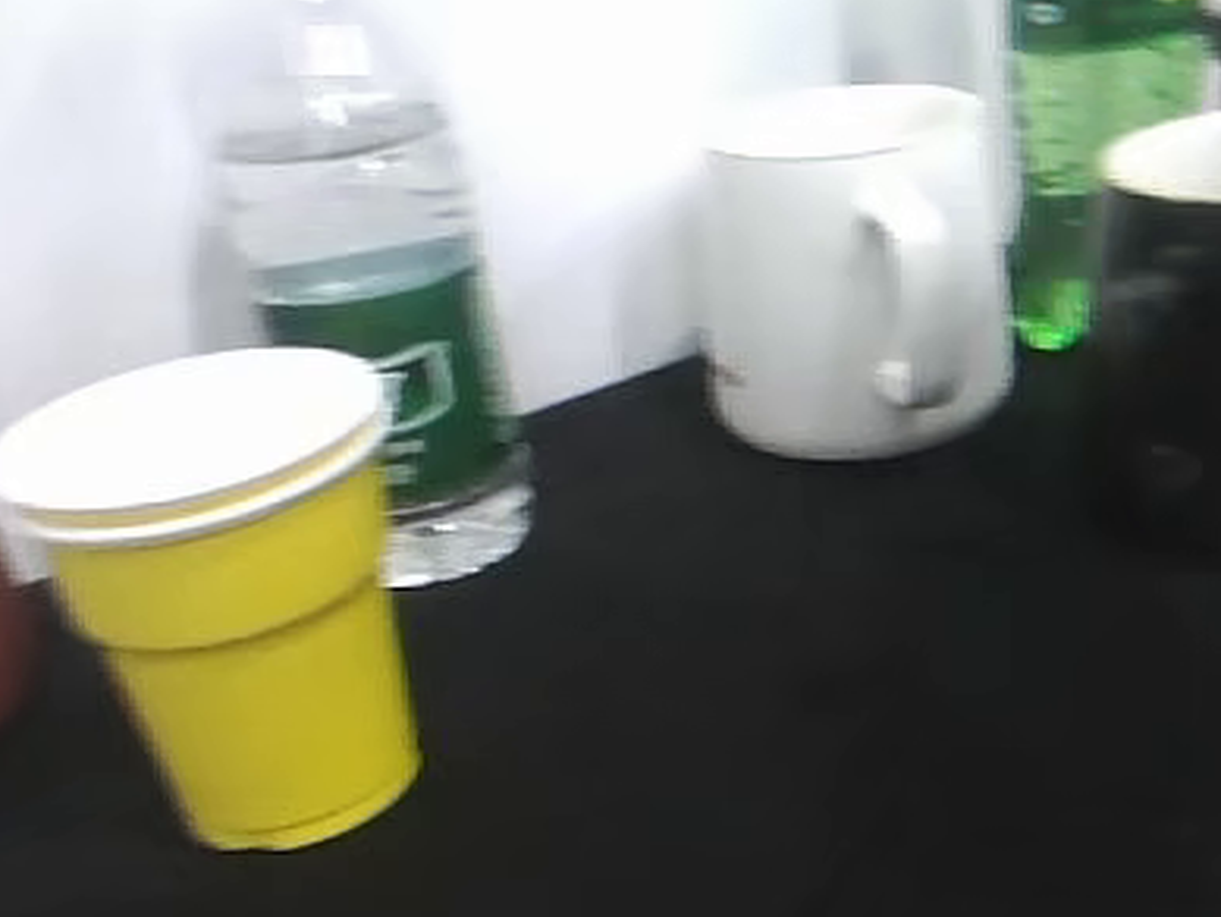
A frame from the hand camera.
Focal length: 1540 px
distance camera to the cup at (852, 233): 41 cm
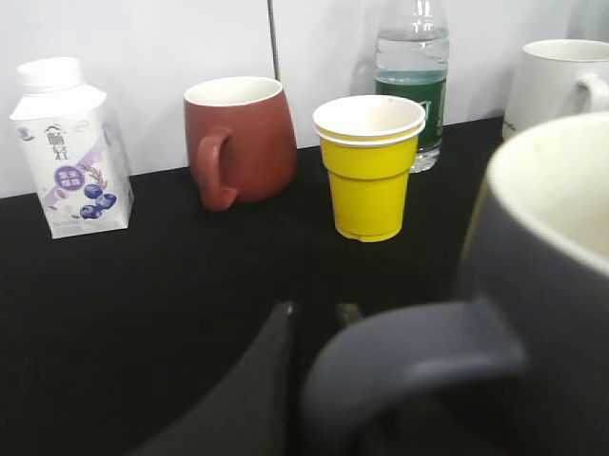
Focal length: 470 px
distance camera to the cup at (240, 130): 34 cm
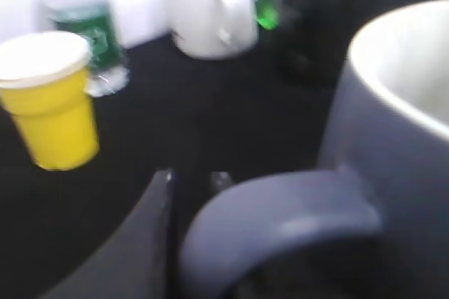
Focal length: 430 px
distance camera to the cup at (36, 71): 28 cm
